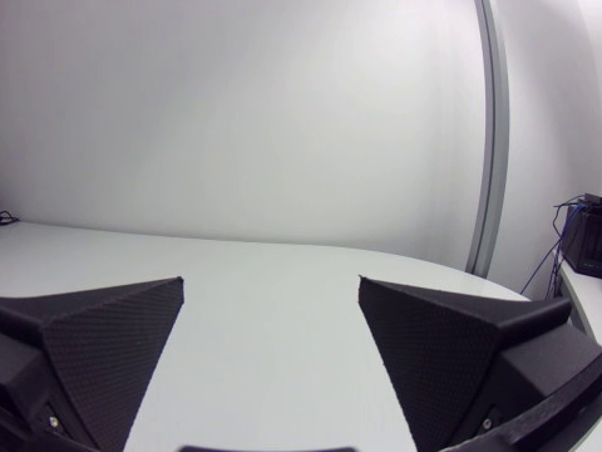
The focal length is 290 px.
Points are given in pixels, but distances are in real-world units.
The vector from the spot at pixel x=176, y=20 to the spot at pixel x=89, y=19 has a length of 341 mm.
The vector from the spot at pixel x=269, y=397 to the spot at pixel x=320, y=161 has a length of 615 mm.
The vector from the spot at pixel x=44, y=167 to the spot at pixel x=453, y=124 has a length of 1358 mm.
The depth of the spot at pixel x=269, y=397 is 265 mm.
Out of the spot at pixel x=44, y=167 and the spot at pixel x=89, y=19, closest to the camera is the spot at pixel x=89, y=19.
